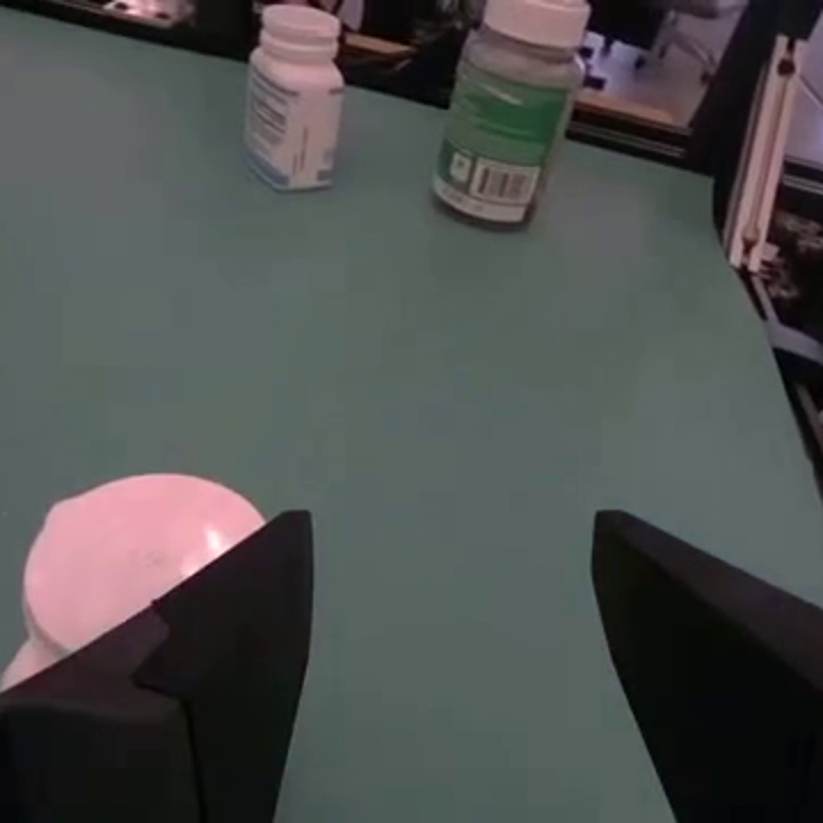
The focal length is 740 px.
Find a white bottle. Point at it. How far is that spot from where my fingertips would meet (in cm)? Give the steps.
Where the fingertips would meet: pixel (457, 548), depth: about 11.0 cm
White bottle: pixel (293, 106), depth: about 37.6 cm
Ahead = object depth - fingertip depth = 37.6 - 11.0 = 26.6 cm
Right of the fingertips: about -5.8 cm
Down from the fingertips: about -17.9 cm
Total distance = sqrt(ahead^2 + right^2 + down^2) = sqrt(26.6^2 + (-5.8)^2 + (-17.9)^2) = 32.6 cm
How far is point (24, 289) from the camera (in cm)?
30.7
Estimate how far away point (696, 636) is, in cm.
7.6
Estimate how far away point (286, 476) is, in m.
0.25
